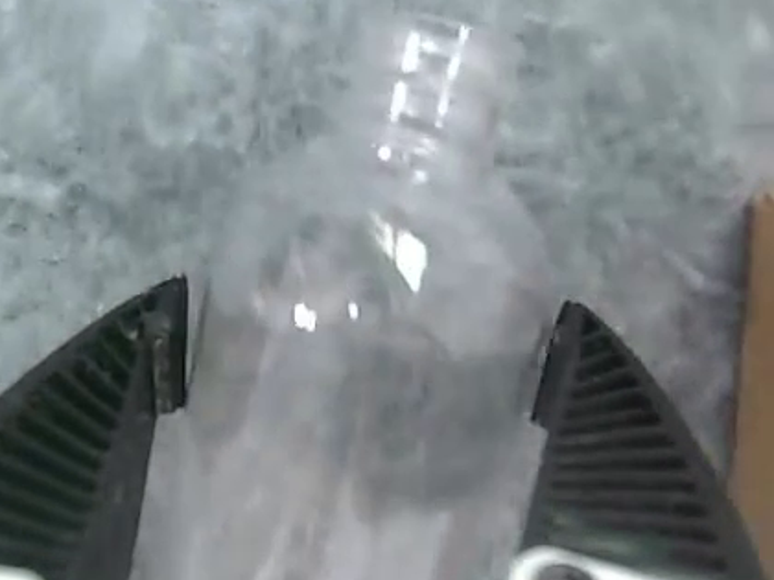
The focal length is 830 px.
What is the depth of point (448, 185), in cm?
12.5
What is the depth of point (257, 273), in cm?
12.1
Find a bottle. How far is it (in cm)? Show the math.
Position in the image: (375, 315)
Edges: (206, 295), (526, 368)
Size in the image = √((526 - 206)² + (368 - 295)²) = 328 px
Real size ≈ 5.0 cm
Depth = focal length × real size / size in the image = 830 × 5.0 / 328 = 12.7 cm
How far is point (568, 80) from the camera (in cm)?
12.2
